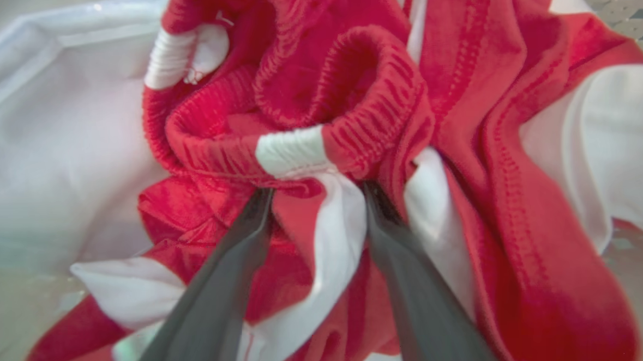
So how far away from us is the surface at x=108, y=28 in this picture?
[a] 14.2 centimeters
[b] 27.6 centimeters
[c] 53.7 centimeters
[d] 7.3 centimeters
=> [d]
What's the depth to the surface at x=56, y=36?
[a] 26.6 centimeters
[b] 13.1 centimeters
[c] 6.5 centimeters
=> [c]
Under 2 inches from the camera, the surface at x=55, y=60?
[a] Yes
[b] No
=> [b]
